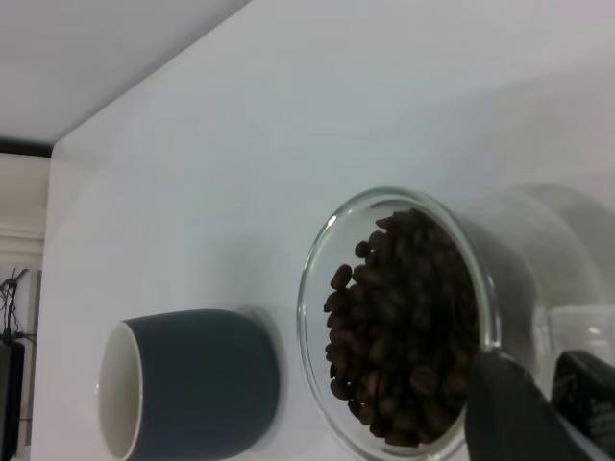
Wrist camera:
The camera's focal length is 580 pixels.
For the spot at pixel [455, 342] and the spot at pixel [360, 146], whose distance to the camera is larger?
Answer: the spot at pixel [360, 146]
Determine the distance from the coffee beans seen at [408, 317] to the spot at pixel [19, 131]. Measure in centimeters. Write numbers in words.
Answer: seventy-nine centimetres
Q: distance between the spot at pixel [264, 37] and the spot at pixel [455, 342], in centimeters? Write numbers in words.
Answer: thirty centimetres
